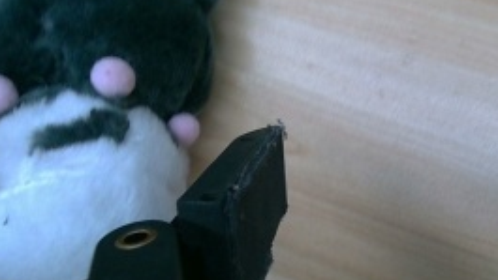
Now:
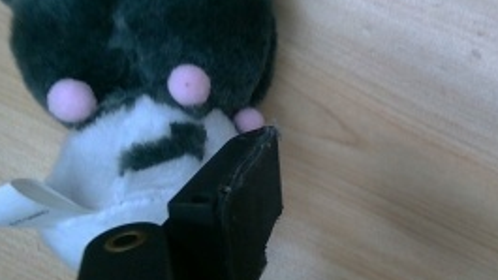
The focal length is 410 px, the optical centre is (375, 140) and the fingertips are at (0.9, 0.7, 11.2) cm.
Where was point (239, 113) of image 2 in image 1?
[174, 117]
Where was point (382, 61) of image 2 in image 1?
[318, 71]
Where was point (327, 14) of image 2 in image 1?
[266, 36]
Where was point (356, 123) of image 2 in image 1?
[297, 131]
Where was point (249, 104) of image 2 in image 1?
[183, 109]
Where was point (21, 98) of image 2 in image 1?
out of view
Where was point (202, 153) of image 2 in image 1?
[121, 137]
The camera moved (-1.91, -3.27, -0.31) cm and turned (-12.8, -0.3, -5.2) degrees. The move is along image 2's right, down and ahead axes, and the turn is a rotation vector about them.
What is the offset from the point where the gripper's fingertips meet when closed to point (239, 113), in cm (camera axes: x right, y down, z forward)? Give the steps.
Match in image 1: (174, 117)
Lens distortion: small
With the camera's turn undone = (174, 117) rotated by (12.8, 0.3, 5.2) degrees = (175, 3)
Parallax in y = 3 - 113 = -110 px
Pixels from centre = 3 - 140 = -137 px
Depth = (focal length * move down - pixels from centre * move ahead) / parallax = (410 * (-3.27) - (-137) * (-0.31)) / (-110) = (-1340.7 - 42.47) / (-110) = -1383.17 / (-110) = 12.6 cm
Right of the camera = (x - centre x) * depth / focal length = (239 - 375) * 12.6 / 410 = -4.2 cm
Down from the camera = (y - centre y) * depth / focal length = (113 - 140) * 12.6 / 410 = -0.8 cm
Offset = (right, down, depth) - fingertips = (-4.2, -0.8, 12.6) - (0.9, 0.7, 11.2) = (-5.1, -1.5, 1.4) cm
Would the fingertips close on that exact spot? no
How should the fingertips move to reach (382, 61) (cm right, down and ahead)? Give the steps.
Match in image 1: (318, 71)
Lens distortion: small
With the camera's turn undone = (318, 71) rotated by (12.8, 0.3, 5.2) degrees = (328, -34)
Parallax in y = -34 - 61 = -95 px
Pixels from centre = -34 - 140 = -174 px
Depth = (focal length * move down - pixels from centre * move ahead) / parallax = (410 * (-3.27) - (-174) * (-0.31)) / (-95) = (-1340.7 - 53.94) / (-95) = -1394.64 / (-95) = 14.7 cm
Right of the camera = (x - centre x) * depth / focal length = (382 - 375) * 14.7 / 410 = 0.3 cm
Down from the camera = (y - centre y) * depth / focal length = (61 - 140) * 14.7 / 410 = -2.8 cm
Offset = (right, down, depth) - fingertips = (0.3, -2.8, 14.7) - (0.9, 0.7, 11.2) = (-0.6, -3.5, 3.5) cm
Would the fingertips close on that exact spot? no
